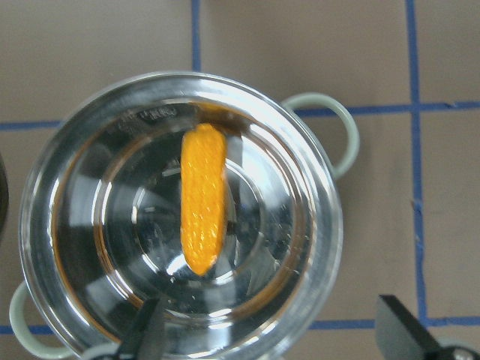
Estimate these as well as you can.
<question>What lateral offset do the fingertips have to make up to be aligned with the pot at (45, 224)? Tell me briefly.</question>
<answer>Roughly 18.5 centimetres left for the pot at (45, 224).</answer>
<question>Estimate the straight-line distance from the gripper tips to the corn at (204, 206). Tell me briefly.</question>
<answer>The gap is 18.7 centimetres.</answer>
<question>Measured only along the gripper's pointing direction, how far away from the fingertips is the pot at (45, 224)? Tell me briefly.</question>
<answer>The pot at (45, 224) is 14.6 centimetres ahead.</answer>
